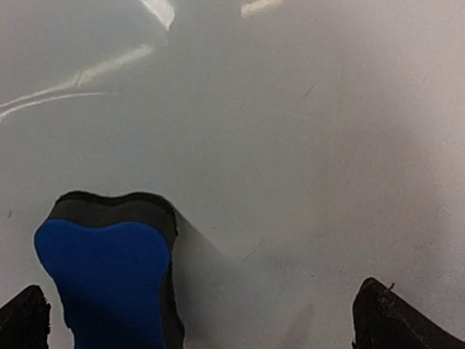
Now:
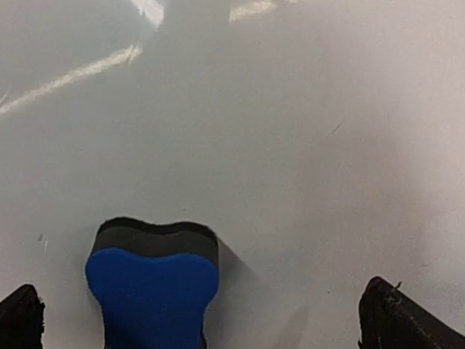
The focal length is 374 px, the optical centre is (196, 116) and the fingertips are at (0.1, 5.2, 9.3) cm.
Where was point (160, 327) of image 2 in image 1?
[115, 302]
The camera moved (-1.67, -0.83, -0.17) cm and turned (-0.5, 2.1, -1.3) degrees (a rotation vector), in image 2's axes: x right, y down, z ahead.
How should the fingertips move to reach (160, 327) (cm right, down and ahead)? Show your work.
Match in image 1: (115, 302)
Lens distortion: too large to triangulate
Depth by eye ≈ 10.1 cm
Right of the camera ≈ -1.1 cm
Down from the camera ≈ 6.4 cm
From the fingertips = (right, down, depth) − fingertips = (-1.1, 6.4, 10.1) − (0.1, 5.2, 9.3) = (-1.2, 1.2, 0.8) cm
Between the fingers? maybe
